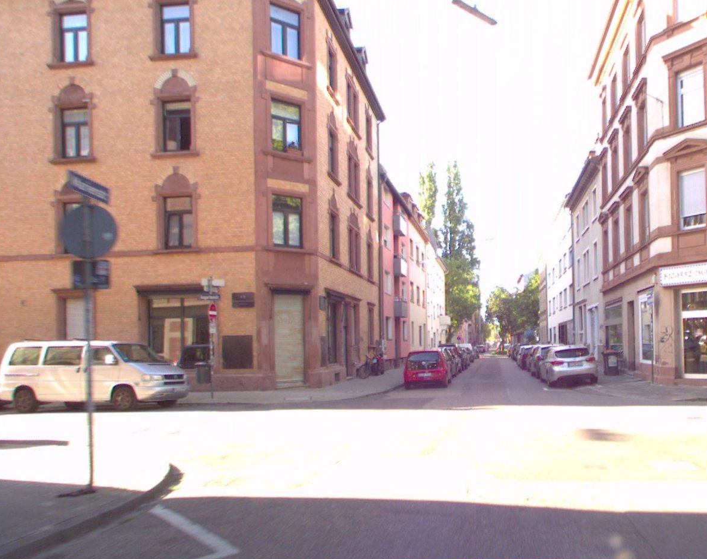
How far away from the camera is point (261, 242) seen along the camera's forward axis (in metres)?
20.9

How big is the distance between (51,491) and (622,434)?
25.1ft

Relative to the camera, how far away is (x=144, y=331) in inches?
868

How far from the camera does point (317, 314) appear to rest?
21.5 meters

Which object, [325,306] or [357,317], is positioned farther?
[357,317]

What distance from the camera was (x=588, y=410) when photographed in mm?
11923

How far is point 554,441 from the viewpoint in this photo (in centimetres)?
807

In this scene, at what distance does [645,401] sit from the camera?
14.0m

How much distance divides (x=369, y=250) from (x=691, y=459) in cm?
2554

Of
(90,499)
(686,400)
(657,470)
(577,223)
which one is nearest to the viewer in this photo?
(657,470)

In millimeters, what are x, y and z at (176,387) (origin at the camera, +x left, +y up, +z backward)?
(4629, -2981, -17230)

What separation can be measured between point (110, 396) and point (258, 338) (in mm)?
4997

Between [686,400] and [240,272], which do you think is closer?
[686,400]

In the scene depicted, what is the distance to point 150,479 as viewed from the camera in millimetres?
7625

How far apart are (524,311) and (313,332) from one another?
57332mm

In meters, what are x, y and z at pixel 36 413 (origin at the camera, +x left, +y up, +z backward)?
(8.48, -3.79, -18.31)

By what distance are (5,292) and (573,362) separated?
20137mm

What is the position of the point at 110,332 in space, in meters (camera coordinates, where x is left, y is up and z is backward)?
(8.01, -1.93, -22.38)

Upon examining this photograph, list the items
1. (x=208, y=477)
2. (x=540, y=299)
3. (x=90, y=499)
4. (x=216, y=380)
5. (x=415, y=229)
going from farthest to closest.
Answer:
(x=540, y=299) > (x=415, y=229) > (x=216, y=380) > (x=208, y=477) > (x=90, y=499)

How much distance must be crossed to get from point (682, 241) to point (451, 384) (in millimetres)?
10199

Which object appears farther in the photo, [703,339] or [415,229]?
[415,229]

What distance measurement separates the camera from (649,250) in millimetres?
19142

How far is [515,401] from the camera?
587 inches
